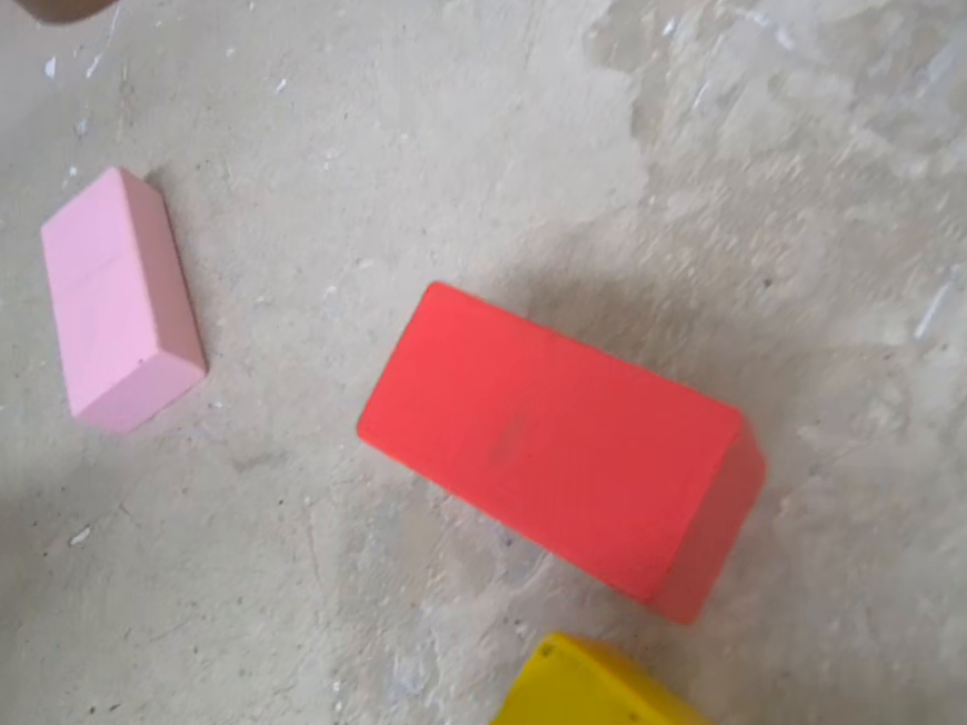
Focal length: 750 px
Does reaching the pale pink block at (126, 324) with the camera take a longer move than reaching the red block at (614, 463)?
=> yes
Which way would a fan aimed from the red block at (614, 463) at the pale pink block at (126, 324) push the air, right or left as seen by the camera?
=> left
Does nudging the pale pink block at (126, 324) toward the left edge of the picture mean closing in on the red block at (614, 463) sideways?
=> no
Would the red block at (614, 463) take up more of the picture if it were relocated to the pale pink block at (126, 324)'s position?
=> no
